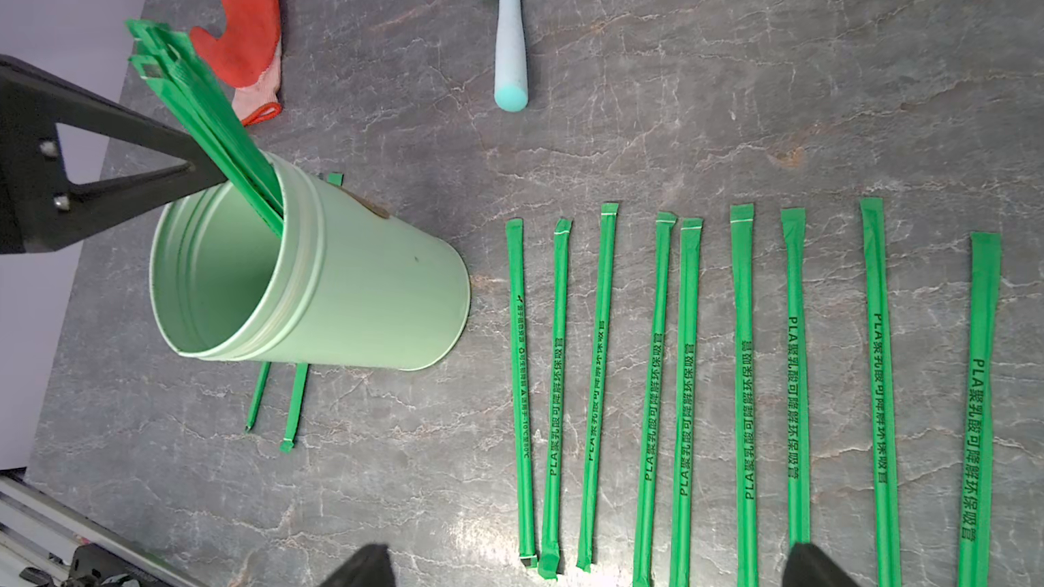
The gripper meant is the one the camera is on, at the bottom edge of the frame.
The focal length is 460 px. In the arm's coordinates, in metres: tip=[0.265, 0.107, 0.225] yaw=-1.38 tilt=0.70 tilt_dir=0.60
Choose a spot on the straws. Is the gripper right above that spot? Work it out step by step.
Straws: pixel (743, 413)
Where the gripper would land: (690, 457)
Offset right in the image ≈ 0.034 m
Offset up in the image ≈ 0.026 m
Image right, in the arm's axes = (cos(yaw), sin(yaw)) = (cos(-1.38), sin(-1.38)) = (0.190, -0.982)
Image up, in the arm's axes = (-sin(yaw), cos(yaw)) = (0.982, 0.190)
Move = offset right × image right + offset up × image up = 0.034 × (0.190, -0.982) + 0.026 × (0.982, 0.190) = (0.032, -0.028) m
Target = tip + move = (0.265, 0.107) + (0.032, -0.028) = (0.297, 0.079) m
Length of the move = √(0.032² + (-0.028)²) = 0.043 m
Lined up (within 0.02 m)? 0.043 ≥ 0.02, so no
